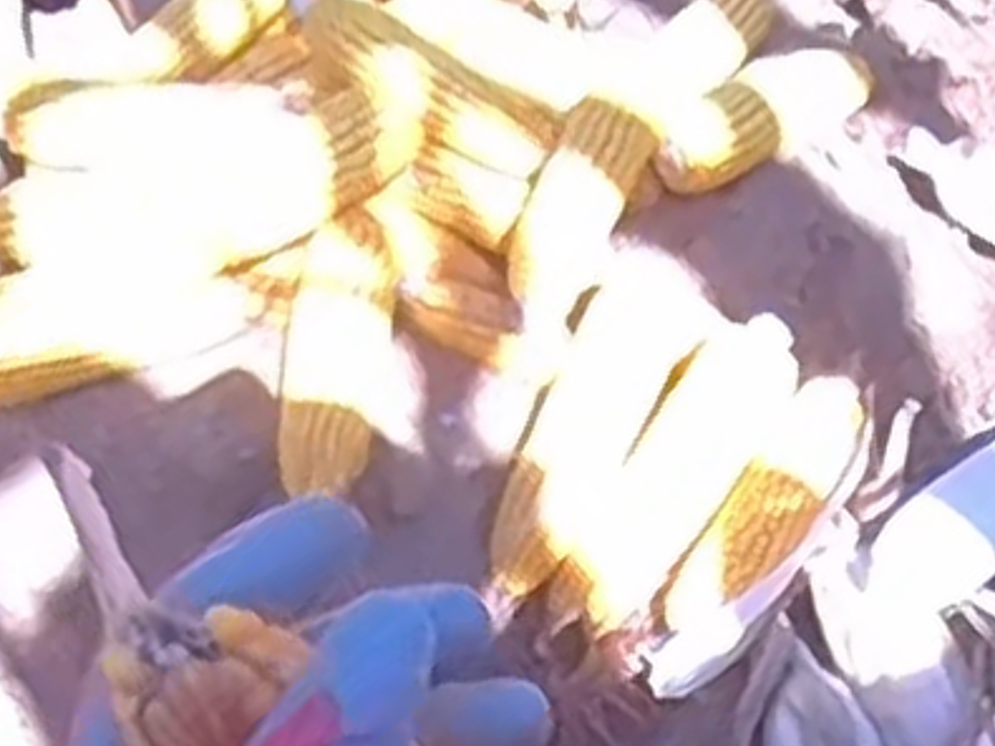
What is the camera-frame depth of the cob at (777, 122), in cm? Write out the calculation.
Edge pixels: (655, 171), (865, 62)
True size across the line of sight ~ 14.5 cm
Apparent size = sqrt((865 - 655)**2 + (171 - 62)**2) = 237 px
Focal length ~ 1610 px
Distance from the camera = focal length * true size / apparent size = 1610 * 14.5 / 237 = 98.5 cm
